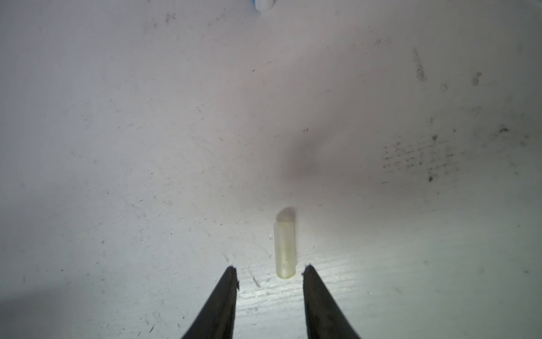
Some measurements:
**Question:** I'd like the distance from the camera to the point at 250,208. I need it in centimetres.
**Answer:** approx. 15.8 centimetres

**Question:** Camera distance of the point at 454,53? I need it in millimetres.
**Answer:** approx. 123 millimetres

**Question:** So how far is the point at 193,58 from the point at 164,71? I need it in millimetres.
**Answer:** approx. 32 millimetres

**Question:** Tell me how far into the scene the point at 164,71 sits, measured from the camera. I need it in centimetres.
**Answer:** approx. 17.6 centimetres

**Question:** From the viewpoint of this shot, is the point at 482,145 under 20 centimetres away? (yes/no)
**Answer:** yes

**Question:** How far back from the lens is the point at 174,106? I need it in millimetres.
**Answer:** approx. 174 millimetres

